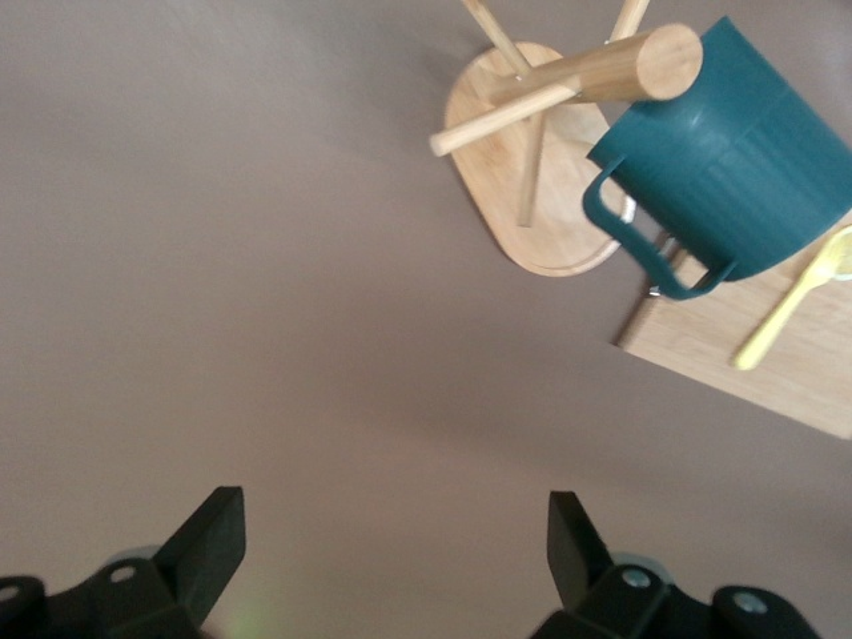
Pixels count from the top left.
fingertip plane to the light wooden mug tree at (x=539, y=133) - 18.2 cm
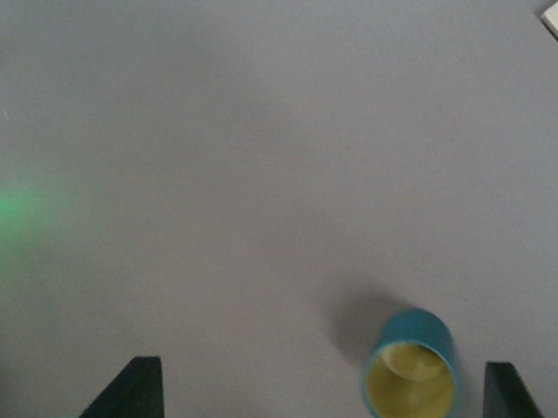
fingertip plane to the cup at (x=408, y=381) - 34.6 cm
